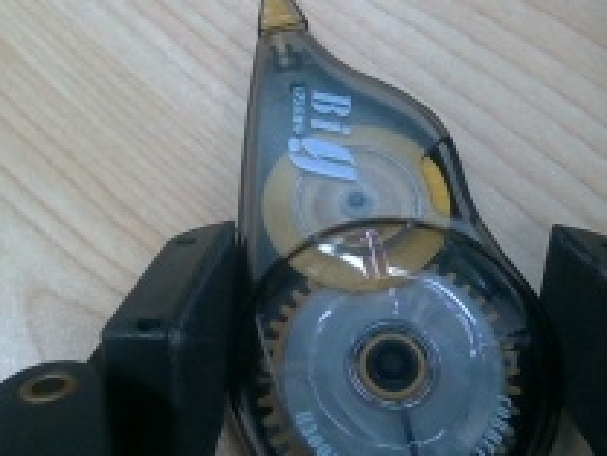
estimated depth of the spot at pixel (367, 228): 87 millimetres.
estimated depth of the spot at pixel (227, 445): 87 millimetres.
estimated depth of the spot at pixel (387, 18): 137 millimetres.
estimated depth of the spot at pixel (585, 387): 81 millimetres.
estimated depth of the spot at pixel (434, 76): 130 millimetres.
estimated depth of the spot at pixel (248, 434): 80 millimetres.
